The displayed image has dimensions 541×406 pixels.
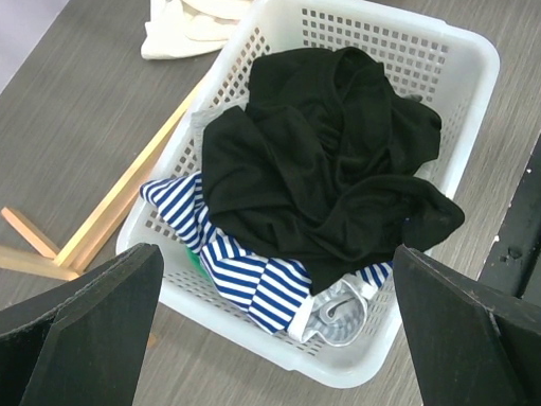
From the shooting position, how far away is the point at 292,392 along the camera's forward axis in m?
0.421

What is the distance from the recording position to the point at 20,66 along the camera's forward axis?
648 millimetres

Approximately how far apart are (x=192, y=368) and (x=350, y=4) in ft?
1.370

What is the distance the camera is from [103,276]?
110mm

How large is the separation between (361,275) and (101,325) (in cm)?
31.5

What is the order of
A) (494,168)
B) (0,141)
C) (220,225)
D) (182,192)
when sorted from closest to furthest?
(220,225) → (182,192) → (494,168) → (0,141)

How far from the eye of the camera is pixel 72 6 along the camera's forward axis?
2.177 feet

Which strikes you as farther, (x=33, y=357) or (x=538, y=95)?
(x=538, y=95)

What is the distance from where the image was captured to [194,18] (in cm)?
56.7

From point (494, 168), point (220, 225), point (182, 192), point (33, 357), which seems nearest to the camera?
point (33, 357)

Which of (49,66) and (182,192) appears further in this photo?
(49,66)

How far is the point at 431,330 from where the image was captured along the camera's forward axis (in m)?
0.110

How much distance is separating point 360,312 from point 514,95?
0.314 metres

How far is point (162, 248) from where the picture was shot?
424mm

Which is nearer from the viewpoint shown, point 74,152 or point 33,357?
point 33,357

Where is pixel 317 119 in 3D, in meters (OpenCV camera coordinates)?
(0.041, -0.074, 0.368)

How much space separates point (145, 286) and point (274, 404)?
342mm

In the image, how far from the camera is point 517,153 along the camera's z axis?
1.470 ft

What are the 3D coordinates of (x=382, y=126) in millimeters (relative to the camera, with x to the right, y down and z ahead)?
(100, -68, 366)

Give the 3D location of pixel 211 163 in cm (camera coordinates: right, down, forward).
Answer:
(-5.0, -3.3, 35.3)

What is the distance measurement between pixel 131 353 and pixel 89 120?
21.10 inches

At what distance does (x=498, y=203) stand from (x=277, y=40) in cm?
30.5

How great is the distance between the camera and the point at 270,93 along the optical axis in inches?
15.52
